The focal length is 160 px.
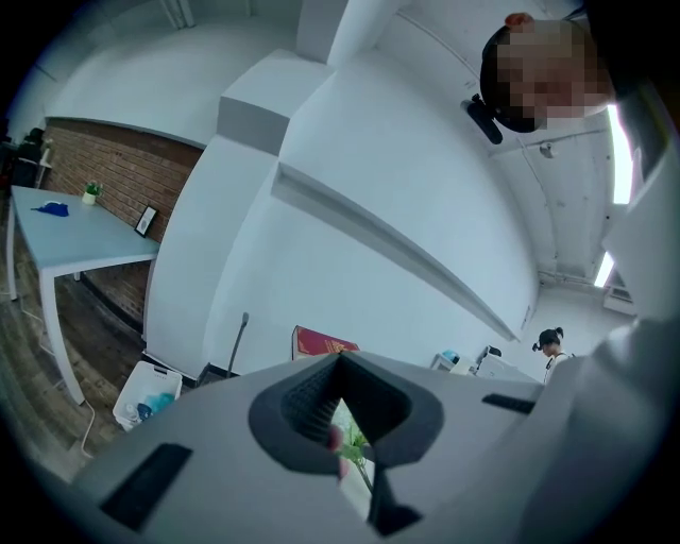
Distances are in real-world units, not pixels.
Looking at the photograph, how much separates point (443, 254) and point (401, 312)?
1.890ft

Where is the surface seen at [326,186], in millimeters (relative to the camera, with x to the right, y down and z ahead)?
(-71, -473, 825)

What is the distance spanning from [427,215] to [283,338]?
4.372ft

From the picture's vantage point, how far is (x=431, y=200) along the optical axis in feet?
3.351

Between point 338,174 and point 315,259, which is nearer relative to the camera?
point 338,174

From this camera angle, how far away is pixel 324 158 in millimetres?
785

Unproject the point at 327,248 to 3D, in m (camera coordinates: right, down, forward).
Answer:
(-0.076, -0.151, 1.012)

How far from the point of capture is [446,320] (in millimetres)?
1427

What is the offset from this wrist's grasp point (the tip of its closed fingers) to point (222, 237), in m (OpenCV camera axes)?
(-0.581, -0.221, 0.564)

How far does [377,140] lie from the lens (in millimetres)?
846

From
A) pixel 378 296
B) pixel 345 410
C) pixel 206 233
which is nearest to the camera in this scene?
pixel 345 410

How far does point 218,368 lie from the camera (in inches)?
35.43

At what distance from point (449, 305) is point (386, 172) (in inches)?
53.76

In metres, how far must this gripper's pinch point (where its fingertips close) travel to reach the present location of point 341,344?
0.533

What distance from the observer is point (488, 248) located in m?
1.317

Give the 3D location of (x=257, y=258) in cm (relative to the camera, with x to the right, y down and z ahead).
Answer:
(-49.8, -7.8, 91.0)

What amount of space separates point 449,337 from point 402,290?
977 mm

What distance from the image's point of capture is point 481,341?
5.855ft

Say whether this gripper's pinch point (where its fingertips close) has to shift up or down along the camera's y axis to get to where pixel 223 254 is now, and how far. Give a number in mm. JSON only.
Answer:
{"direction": "up", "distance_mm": 138}

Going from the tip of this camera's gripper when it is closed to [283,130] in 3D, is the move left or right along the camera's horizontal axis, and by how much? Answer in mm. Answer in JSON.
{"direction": "left", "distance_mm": 271}

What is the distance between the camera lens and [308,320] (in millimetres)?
1044

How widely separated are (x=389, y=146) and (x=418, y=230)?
1.974ft

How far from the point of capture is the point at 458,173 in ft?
3.535

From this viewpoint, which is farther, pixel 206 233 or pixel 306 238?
pixel 306 238

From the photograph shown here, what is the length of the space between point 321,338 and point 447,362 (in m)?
1.612

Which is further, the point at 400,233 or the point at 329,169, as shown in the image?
the point at 400,233

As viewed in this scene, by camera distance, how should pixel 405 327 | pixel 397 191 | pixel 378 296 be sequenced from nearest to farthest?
1. pixel 397 191
2. pixel 378 296
3. pixel 405 327
